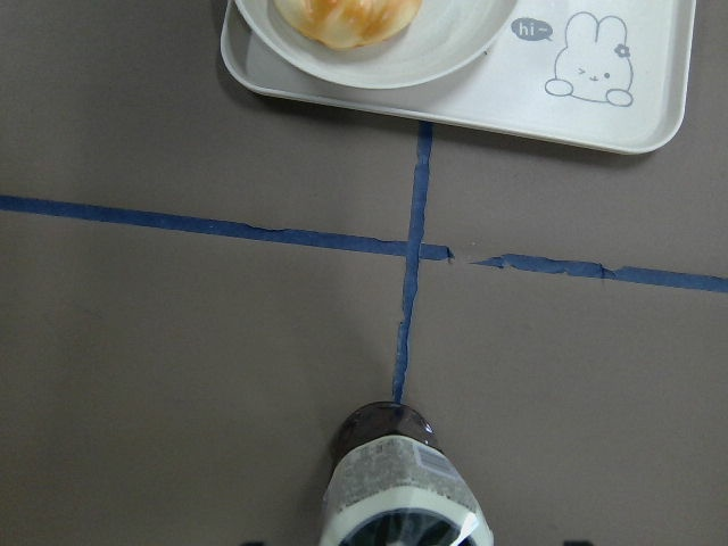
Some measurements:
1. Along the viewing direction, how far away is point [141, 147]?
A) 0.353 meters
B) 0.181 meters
A
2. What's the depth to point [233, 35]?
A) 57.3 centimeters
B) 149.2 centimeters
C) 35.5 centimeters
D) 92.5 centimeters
C
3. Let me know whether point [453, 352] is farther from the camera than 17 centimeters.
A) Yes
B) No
A
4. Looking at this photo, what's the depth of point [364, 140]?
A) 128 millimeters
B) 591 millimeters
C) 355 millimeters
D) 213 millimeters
C
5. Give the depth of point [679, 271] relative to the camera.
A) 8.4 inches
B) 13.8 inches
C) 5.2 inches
B
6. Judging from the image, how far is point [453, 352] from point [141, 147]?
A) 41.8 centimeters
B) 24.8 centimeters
B
